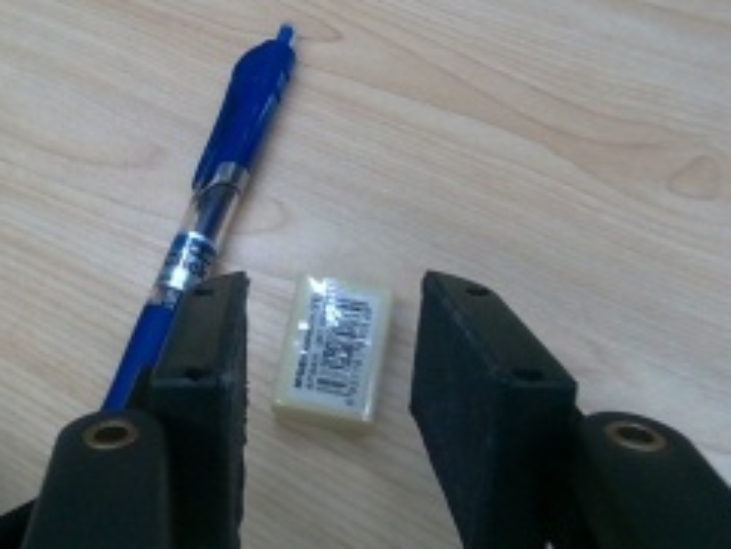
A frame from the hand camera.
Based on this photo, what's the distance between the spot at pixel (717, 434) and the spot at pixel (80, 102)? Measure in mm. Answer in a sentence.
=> That's roughly 185 mm.
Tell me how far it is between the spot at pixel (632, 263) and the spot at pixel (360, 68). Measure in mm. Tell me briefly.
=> Approximately 91 mm.
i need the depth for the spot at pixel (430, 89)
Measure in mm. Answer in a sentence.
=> The spot at pixel (430, 89) sits about 195 mm away.
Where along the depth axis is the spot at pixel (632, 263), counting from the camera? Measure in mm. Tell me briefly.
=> Roughly 173 mm from the viewpoint.
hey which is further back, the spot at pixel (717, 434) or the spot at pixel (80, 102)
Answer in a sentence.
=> The spot at pixel (80, 102) is deeper.
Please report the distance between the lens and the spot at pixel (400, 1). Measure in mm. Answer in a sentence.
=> The spot at pixel (400, 1) sits about 210 mm away.
